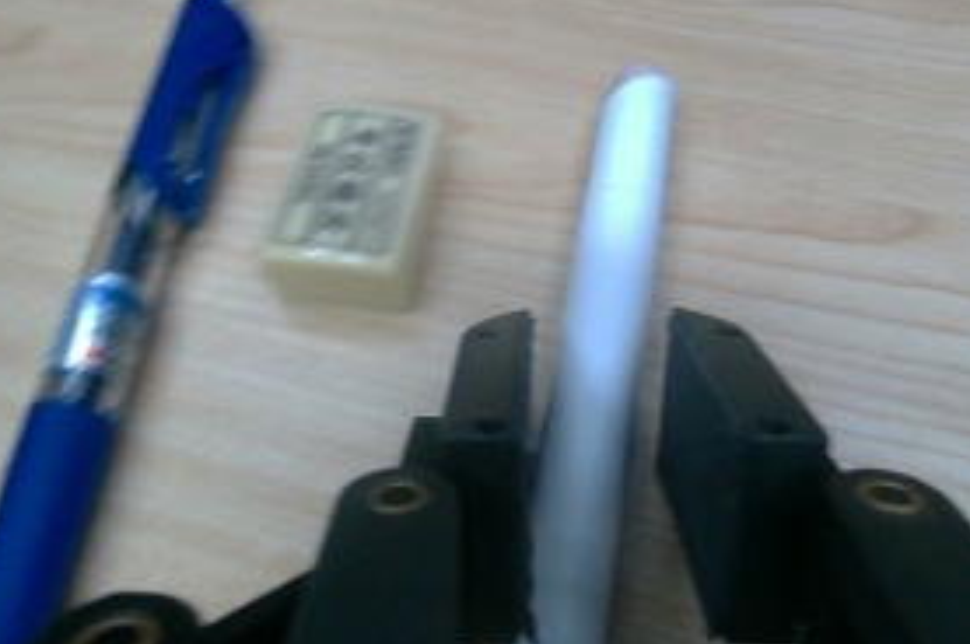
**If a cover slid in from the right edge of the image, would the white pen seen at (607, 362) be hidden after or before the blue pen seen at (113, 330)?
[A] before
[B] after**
[A]

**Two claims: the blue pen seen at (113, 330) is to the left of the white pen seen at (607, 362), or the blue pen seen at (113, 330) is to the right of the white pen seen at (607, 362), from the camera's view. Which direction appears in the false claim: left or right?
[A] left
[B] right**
[B]

